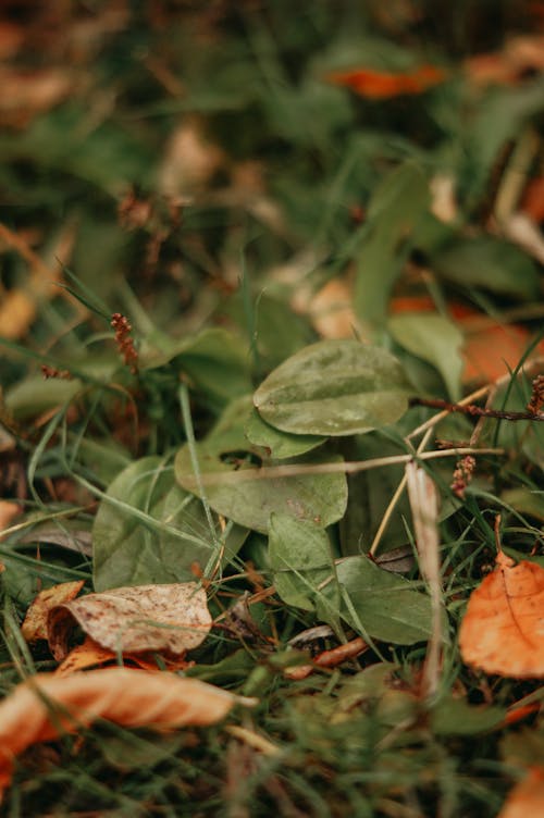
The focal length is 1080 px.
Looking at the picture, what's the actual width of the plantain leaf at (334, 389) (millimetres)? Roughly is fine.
Side to side, the width of the plantain leaf at (334, 389) is about 36 mm.
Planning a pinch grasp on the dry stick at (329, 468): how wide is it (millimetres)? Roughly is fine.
Measured across, the dry stick at (329, 468) comes to 3 mm.
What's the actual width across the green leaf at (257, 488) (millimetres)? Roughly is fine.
The physical width of the green leaf at (257, 488) comes out to 47 mm.
